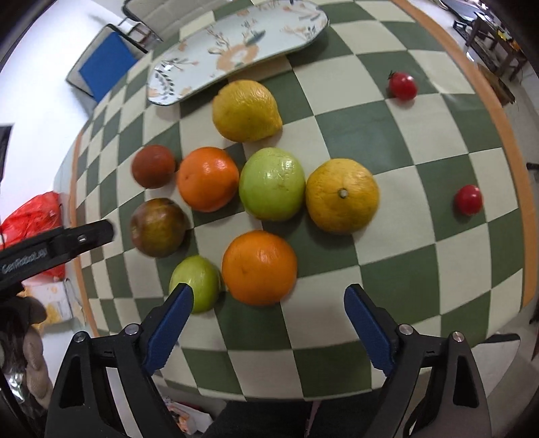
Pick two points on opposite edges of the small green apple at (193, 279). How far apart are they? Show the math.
Real size ≈ 5.8 cm
Endpoints: (177, 264), (217, 301)
Size in pixels = sqrt((217 - 177)^2 + (301 - 264)^2) = 54 px
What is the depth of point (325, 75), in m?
0.182
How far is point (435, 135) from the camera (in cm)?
14.7
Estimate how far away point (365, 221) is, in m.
0.151
